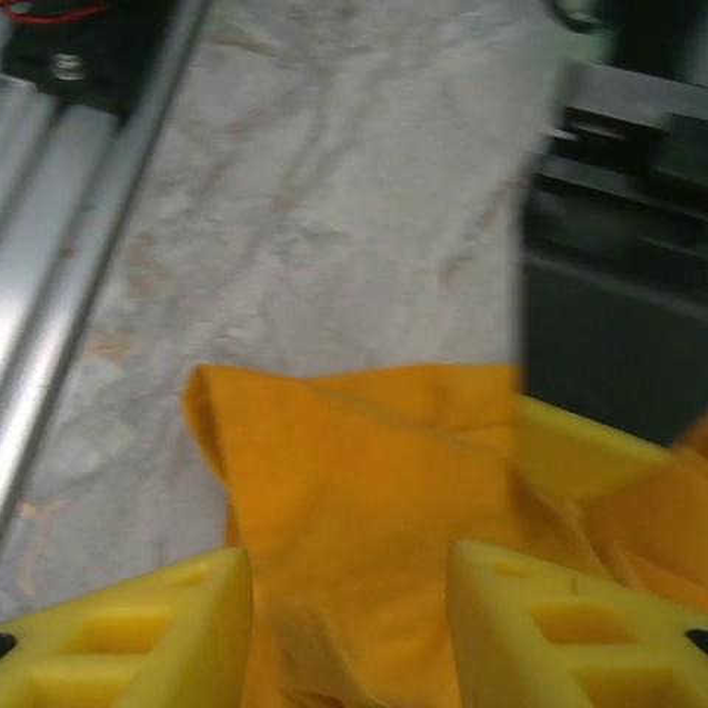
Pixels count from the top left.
- Give the depth of the cloth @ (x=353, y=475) relative to the camera. Reply in plain English.
- Looking through the camera, the cloth is about 21.5 centimetres away.
- What's the lateral misalignment of the cloth relative to the jaws? Reply in plain English.
- The sideways correction needed to align the end effector with the cloth is 0.3 centimetres right.
